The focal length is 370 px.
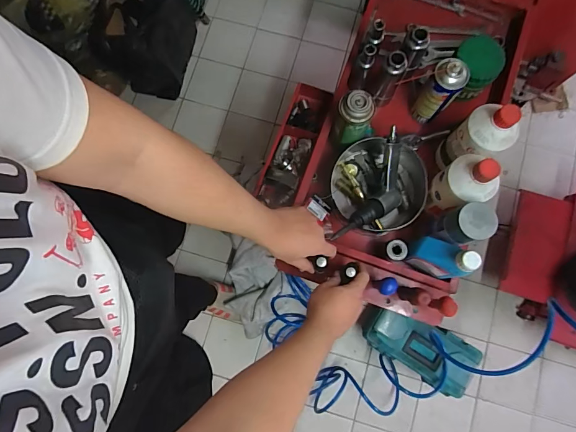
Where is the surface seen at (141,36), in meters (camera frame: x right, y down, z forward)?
(-0.519, -0.638, 1.323)

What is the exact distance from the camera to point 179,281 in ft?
3.86

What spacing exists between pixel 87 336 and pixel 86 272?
2.63 inches

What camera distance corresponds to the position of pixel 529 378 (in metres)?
1.41

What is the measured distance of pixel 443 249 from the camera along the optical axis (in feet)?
2.14

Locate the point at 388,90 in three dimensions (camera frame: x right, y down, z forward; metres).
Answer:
(0.216, -0.271, 0.804)

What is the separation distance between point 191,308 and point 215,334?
26.6 centimetres

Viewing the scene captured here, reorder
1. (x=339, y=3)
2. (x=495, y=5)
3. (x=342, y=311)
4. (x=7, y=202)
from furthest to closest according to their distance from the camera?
(x=339, y=3)
(x=495, y=5)
(x=342, y=311)
(x=7, y=202)

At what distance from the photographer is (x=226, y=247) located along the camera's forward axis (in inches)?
58.19

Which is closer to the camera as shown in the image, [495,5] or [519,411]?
[495,5]

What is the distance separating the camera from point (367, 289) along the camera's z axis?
74.8 cm

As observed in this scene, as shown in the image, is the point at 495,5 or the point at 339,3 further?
the point at 339,3

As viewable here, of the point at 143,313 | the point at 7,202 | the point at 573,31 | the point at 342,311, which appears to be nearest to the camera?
the point at 7,202

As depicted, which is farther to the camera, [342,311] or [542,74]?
[542,74]

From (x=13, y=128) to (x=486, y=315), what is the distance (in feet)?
5.14

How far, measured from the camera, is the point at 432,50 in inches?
34.94

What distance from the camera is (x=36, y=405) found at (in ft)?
0.74

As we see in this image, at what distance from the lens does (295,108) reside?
2.753 feet

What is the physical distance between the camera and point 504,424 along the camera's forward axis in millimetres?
1380

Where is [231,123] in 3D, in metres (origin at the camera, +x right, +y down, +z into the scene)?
(-0.243, -0.399, 1.614)

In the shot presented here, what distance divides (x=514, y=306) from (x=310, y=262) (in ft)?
3.92

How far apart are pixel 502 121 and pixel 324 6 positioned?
53.81 inches

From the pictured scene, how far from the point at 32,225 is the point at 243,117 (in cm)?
141.9
